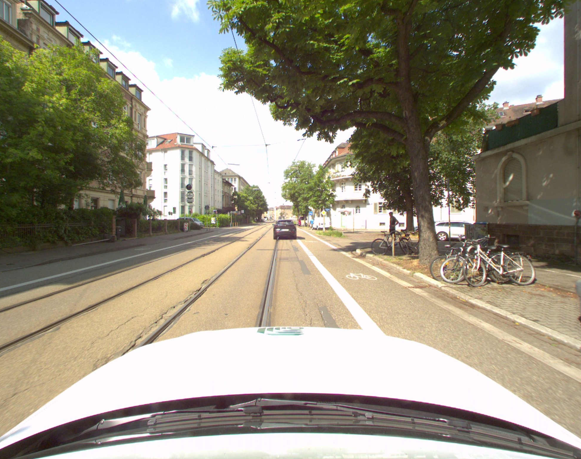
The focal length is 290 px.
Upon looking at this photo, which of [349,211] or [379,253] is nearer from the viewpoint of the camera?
[379,253]

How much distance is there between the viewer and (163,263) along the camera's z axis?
9974mm

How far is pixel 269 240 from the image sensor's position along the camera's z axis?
21.6m

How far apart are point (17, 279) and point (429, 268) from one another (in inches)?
421

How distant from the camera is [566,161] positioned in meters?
9.15

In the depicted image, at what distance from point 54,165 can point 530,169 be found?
61.5 ft

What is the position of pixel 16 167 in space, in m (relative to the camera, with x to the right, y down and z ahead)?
(-11.12, -2.47, 11.01)

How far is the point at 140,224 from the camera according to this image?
74.5ft

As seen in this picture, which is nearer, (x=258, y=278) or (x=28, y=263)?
(x=258, y=278)

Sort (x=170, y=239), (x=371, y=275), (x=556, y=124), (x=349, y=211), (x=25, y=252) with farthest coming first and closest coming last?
(x=349, y=211), (x=170, y=239), (x=25, y=252), (x=556, y=124), (x=371, y=275)

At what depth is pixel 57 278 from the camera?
24.3 feet

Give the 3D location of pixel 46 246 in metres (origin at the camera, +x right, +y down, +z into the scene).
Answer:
(-11.92, 0.82, 13.49)

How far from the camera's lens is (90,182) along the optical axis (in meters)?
13.5

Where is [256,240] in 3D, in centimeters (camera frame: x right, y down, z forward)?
(-258, 80, 2133)

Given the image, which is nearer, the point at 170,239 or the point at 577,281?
the point at 577,281

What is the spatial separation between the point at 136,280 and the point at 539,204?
12.8 m

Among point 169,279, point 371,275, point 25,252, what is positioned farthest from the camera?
point 25,252

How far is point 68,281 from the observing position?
701cm

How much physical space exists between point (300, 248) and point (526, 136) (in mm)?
10255

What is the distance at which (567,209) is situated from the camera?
30.1 feet

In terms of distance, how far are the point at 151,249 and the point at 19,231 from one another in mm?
5514

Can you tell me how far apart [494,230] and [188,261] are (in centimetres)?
1226

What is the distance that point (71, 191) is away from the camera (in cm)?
1326
